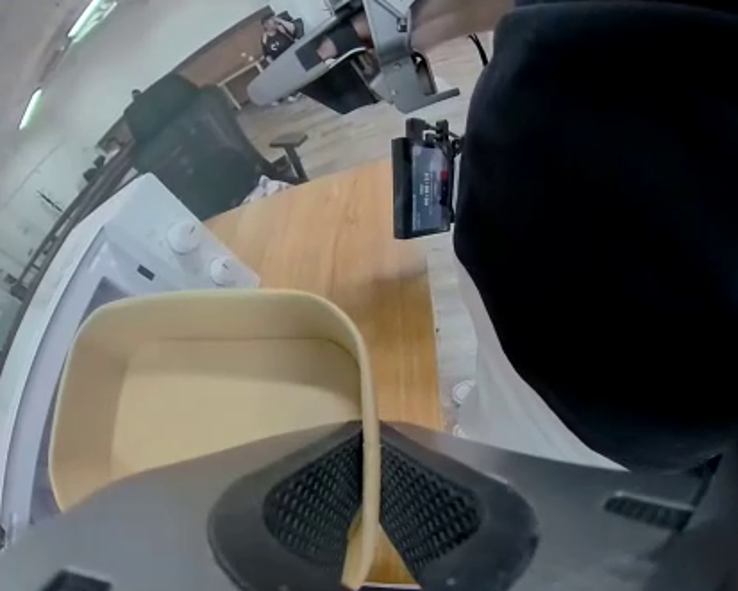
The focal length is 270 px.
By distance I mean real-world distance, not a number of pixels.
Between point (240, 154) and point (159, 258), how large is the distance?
1.118m

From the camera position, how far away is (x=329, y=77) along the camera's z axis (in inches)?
8.54

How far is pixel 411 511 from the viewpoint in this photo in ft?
0.245

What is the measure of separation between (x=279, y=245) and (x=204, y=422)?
1.346 ft

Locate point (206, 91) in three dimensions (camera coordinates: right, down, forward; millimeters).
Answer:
(-698, -877, 878)

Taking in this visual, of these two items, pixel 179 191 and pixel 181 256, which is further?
pixel 179 191

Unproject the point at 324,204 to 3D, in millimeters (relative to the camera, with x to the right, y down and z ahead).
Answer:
(-89, -182, 514)

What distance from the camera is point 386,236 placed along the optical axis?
418 millimetres

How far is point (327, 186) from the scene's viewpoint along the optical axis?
1.779 feet

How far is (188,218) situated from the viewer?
29.7 cm

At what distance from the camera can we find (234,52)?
301.5 centimetres

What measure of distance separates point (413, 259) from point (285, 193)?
1.242ft

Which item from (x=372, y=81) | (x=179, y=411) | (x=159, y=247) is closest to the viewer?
(x=179, y=411)

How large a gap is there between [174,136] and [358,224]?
1074 mm

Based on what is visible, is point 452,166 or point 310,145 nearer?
point 452,166

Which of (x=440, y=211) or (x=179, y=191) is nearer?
(x=440, y=211)

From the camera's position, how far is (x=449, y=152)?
0.271 meters

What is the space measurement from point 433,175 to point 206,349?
0.859 ft

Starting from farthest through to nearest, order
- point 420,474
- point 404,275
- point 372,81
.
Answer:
point 404,275
point 372,81
point 420,474

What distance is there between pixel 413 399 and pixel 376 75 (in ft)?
1.098

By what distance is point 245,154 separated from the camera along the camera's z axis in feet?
3.715

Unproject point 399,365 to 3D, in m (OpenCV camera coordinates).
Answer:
(0.036, 0.082, 0.311)

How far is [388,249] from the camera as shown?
40.3 centimetres
